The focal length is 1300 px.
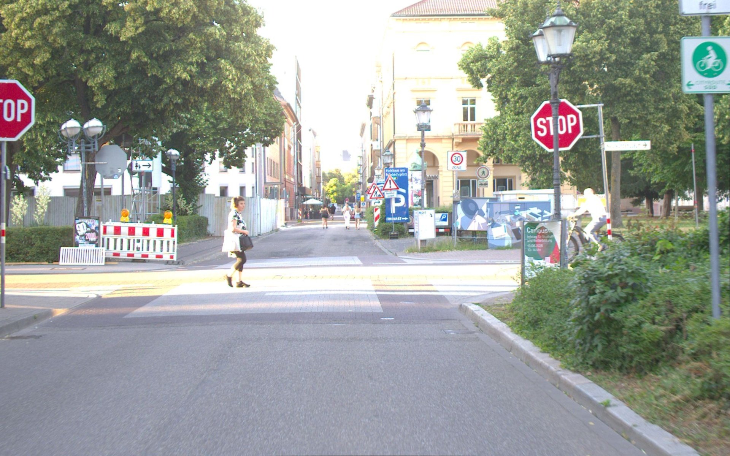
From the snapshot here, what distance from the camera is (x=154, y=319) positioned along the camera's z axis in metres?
18.6

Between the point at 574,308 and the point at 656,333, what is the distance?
4.51 ft

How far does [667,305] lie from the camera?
34.2 feet

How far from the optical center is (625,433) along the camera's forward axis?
8.72 m

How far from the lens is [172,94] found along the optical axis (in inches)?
1477

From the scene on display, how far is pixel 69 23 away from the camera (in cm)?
3558

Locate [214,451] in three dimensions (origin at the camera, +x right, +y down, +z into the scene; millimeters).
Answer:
(-928, 1425, 8179)

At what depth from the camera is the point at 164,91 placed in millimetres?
37509

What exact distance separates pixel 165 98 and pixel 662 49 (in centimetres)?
2082

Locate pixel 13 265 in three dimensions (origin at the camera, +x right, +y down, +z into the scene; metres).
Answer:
(-9.04, 1.08, 33.74)

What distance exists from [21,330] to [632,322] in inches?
366

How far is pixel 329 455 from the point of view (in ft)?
26.4

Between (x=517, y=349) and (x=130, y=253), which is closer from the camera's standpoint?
(x=517, y=349)

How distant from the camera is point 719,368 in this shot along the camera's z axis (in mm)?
8493

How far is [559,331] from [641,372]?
2.31 metres

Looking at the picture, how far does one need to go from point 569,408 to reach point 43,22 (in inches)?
1103

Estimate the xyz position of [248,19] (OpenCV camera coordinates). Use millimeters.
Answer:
(-3319, -5895, 37925)

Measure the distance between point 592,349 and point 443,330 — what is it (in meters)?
5.51

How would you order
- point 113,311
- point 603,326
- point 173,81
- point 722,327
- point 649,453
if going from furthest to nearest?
point 173,81 > point 113,311 > point 603,326 > point 722,327 > point 649,453

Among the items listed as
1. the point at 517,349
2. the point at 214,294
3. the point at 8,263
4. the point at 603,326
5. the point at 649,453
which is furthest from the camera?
the point at 8,263

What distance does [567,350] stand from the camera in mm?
12583

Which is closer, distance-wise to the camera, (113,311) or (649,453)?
(649,453)

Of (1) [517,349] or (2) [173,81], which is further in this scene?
(2) [173,81]
